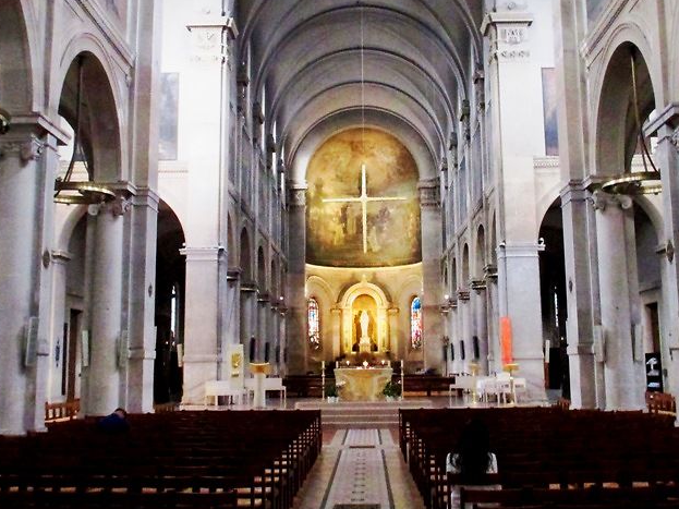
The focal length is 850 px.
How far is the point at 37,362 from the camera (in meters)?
12.2

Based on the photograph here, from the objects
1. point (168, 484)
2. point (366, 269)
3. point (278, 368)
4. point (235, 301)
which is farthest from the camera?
point (366, 269)

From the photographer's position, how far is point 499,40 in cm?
2576

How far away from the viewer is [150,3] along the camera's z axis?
1761 cm

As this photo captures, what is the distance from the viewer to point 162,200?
82.5ft

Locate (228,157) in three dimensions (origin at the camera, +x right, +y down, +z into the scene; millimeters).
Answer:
(-3449, -3017, 26413)

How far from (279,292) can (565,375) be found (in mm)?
16303

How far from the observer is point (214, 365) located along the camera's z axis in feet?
81.1

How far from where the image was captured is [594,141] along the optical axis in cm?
1648

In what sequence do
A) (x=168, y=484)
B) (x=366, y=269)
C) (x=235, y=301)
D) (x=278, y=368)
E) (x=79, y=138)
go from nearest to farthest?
(x=168, y=484) < (x=79, y=138) < (x=235, y=301) < (x=278, y=368) < (x=366, y=269)

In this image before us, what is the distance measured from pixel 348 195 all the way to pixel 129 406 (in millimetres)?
33681

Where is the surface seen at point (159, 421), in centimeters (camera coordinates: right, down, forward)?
(-268, 248, 1290)

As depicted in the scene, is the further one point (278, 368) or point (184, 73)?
point (278, 368)

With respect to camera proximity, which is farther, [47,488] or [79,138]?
[79,138]

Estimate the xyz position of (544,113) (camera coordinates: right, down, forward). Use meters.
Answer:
(6.25, -4.29, 25.71)

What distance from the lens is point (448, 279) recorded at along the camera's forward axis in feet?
141

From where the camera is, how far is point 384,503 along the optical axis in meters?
10.1

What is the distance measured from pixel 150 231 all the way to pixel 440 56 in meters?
22.6

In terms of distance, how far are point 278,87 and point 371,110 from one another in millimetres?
9971

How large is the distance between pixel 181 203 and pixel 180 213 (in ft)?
1.08

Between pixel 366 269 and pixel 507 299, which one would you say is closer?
pixel 507 299

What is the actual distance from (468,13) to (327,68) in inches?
500

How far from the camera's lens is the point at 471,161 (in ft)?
109
